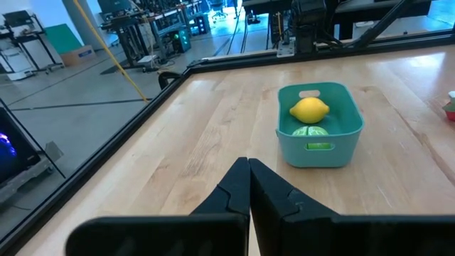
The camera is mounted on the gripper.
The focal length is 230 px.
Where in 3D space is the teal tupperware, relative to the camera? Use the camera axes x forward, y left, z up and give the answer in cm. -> (34.3, -16.9, 1.0)
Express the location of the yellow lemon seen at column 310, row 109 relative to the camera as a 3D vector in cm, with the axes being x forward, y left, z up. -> (35.8, -12.6, 3.2)
